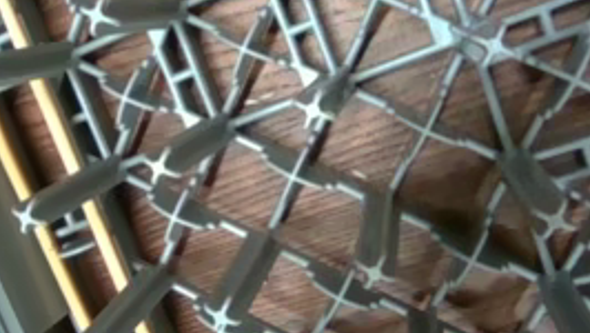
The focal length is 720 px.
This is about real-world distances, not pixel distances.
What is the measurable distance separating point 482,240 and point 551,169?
1.50 inches

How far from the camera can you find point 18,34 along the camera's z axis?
11.39 inches

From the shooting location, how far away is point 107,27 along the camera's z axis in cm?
22.1

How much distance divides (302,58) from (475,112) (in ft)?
0.23

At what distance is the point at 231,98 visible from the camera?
299 mm

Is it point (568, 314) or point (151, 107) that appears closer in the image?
point (568, 314)

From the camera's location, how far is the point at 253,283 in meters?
0.26

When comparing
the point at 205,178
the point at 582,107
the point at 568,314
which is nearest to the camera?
the point at 568,314

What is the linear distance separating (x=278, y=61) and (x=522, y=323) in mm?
149

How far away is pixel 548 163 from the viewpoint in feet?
0.95

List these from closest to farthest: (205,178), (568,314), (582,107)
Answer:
(568,314), (582,107), (205,178)

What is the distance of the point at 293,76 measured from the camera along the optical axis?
0.30 metres

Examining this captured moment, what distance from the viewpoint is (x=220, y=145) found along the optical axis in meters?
0.28

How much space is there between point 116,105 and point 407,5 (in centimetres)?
12.9

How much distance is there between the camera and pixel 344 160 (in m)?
0.31

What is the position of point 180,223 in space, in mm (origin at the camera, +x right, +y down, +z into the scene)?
(-47, 23, 293)

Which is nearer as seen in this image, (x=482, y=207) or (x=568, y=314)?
(x=568, y=314)

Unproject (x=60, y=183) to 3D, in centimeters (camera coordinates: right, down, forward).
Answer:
(-8.7, 0.6, 26.0)

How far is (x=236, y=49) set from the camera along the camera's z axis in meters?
0.30

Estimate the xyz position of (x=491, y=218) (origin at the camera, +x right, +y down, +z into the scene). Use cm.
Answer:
(7.7, 2.1, 29.6)

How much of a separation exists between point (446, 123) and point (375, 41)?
4.3cm

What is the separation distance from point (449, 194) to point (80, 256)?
0.17m

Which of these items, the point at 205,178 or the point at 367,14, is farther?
the point at 205,178
